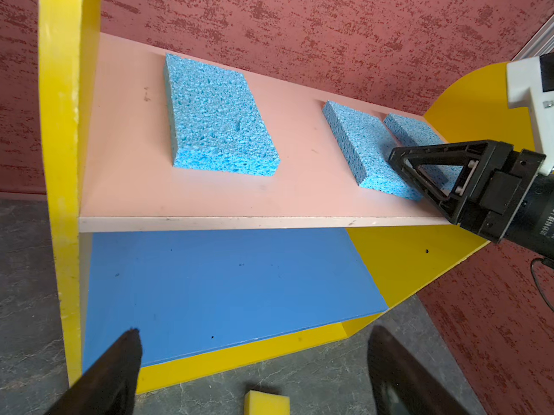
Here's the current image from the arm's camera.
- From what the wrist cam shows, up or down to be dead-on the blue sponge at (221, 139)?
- Up
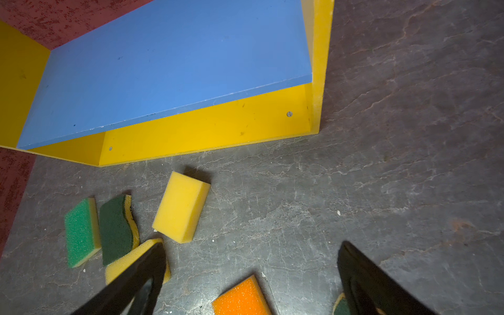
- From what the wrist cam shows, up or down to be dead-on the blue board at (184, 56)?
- Up
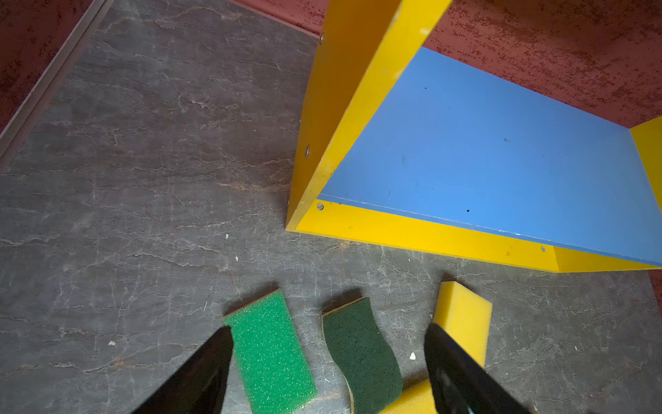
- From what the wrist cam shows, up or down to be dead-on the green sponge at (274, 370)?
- Down
